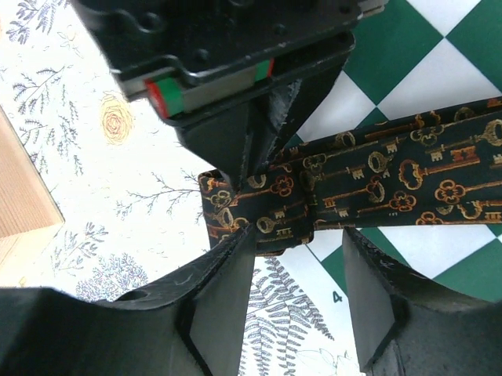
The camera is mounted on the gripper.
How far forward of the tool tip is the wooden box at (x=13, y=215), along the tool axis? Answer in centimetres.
6.9 centimetres.
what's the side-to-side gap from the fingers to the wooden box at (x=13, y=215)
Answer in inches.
8.6 inches to the left.
